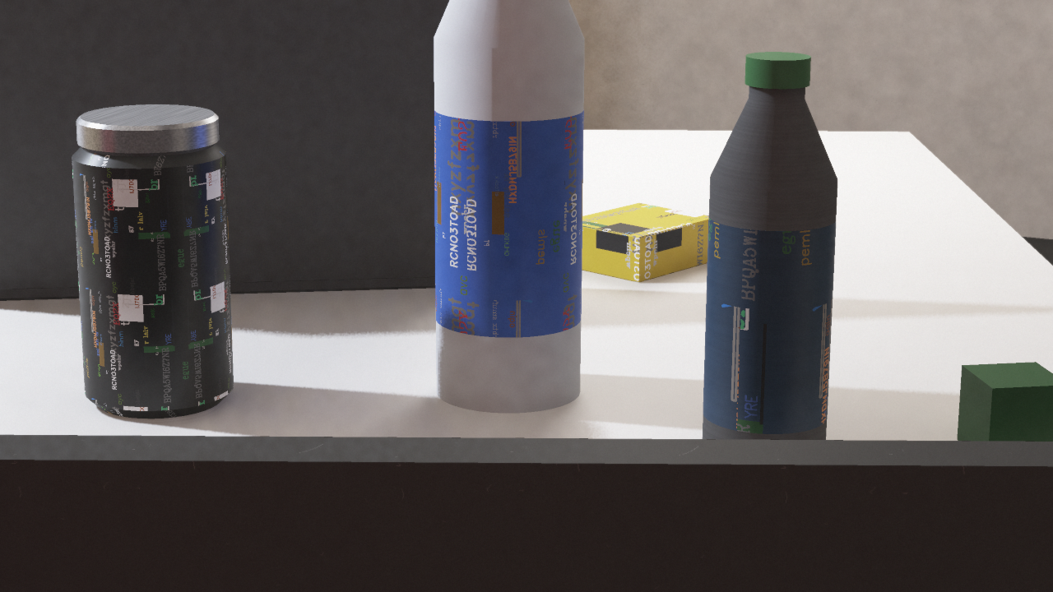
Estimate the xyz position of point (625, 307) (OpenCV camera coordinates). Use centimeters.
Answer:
(6.1, 0.7, 119.4)

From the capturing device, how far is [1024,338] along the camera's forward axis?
1.132 meters

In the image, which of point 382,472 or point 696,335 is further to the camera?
point 696,335

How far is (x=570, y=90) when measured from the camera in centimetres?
96.6

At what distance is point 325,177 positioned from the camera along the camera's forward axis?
1.193m

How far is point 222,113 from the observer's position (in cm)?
116.6

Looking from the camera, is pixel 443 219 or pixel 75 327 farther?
pixel 75 327

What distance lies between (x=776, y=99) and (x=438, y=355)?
233 millimetres

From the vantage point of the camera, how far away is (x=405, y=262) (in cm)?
122.6

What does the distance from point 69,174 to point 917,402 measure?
519 millimetres

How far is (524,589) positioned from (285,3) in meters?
0.688

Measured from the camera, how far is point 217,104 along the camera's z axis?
116.3 centimetres

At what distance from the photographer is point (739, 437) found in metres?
0.920

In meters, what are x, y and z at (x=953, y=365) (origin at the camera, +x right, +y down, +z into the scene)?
(0.236, 0.038, 1.078)

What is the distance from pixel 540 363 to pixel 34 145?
0.366m

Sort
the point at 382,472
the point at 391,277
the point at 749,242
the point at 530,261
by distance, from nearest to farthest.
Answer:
1. the point at 382,472
2. the point at 749,242
3. the point at 530,261
4. the point at 391,277

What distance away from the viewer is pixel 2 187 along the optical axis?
3.834 feet
